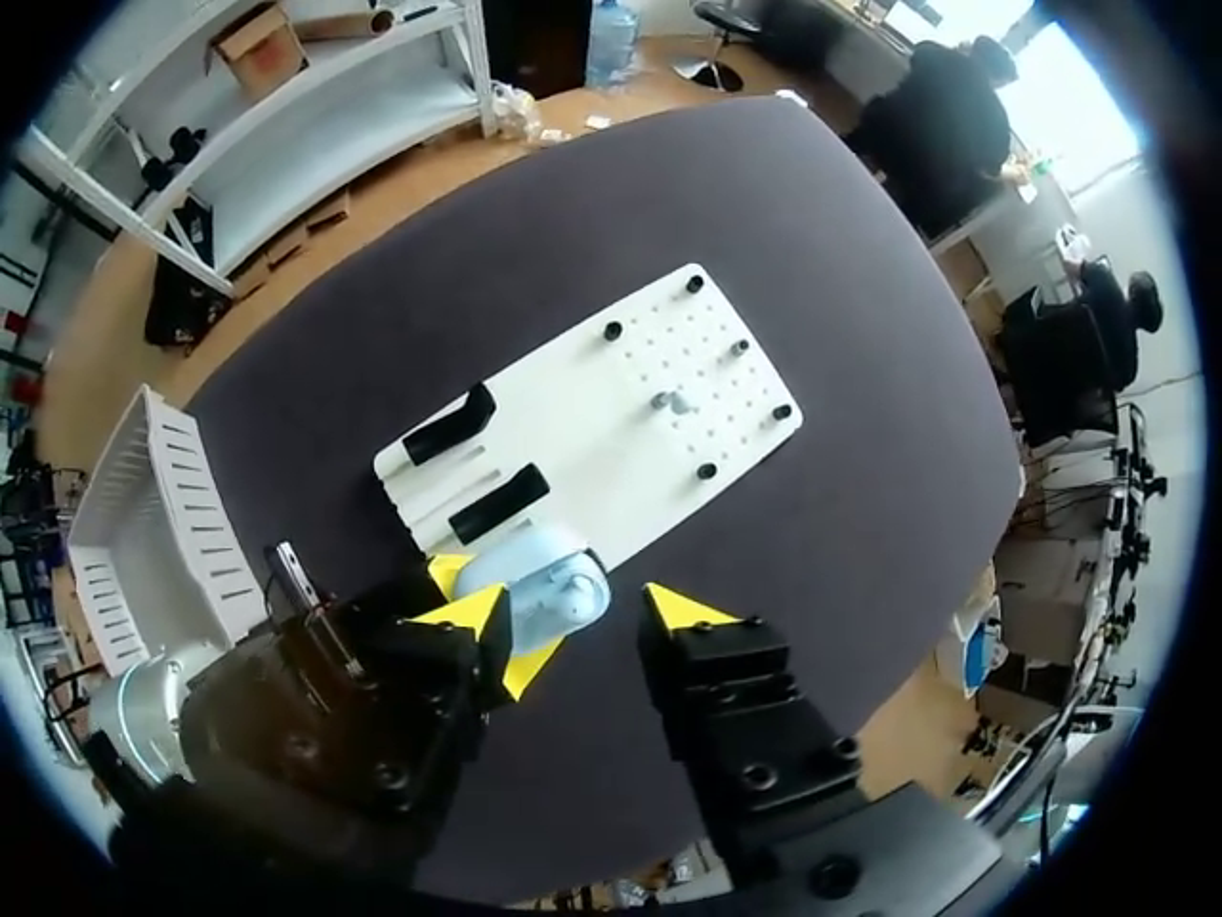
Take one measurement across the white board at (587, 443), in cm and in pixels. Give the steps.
Actual size ≈ 16.0 cm
Edge pixels: (528, 353), (652, 542)
Apparent size = √((652 - 528)² + (542 - 353)²) = 226 px
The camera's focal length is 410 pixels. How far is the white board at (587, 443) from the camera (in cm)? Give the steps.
Depth = focal length · actual size / apparent size = 410 · 16.0 / 226 = 29.0 cm
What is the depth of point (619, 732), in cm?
26.4
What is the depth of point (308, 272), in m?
1.01
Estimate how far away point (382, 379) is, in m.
0.28
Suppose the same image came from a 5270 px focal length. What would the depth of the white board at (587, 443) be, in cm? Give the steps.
Depth = focal length · actual size / apparent size = 5270 · 16.0 / 226 = 373.1 cm
